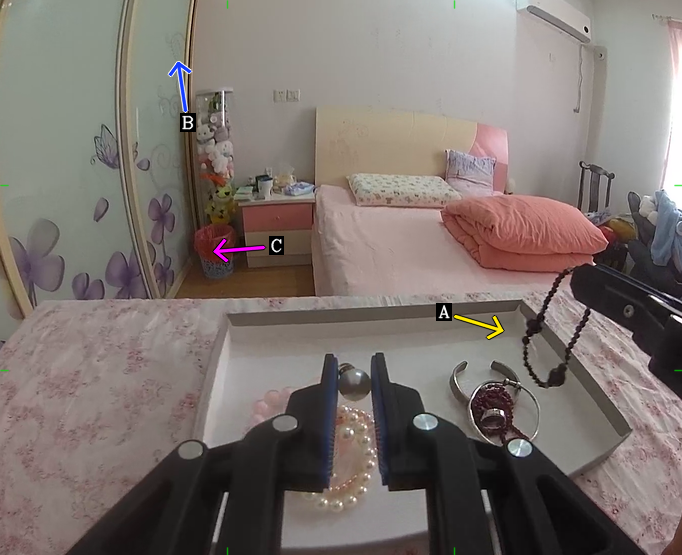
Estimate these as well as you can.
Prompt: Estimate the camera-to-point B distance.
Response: 4.6 feet.

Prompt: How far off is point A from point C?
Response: About 5.7 feet.

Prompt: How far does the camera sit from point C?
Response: It's roughly 5.7 feet from the lens.

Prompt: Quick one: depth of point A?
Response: Estimated at 1.0 feet.

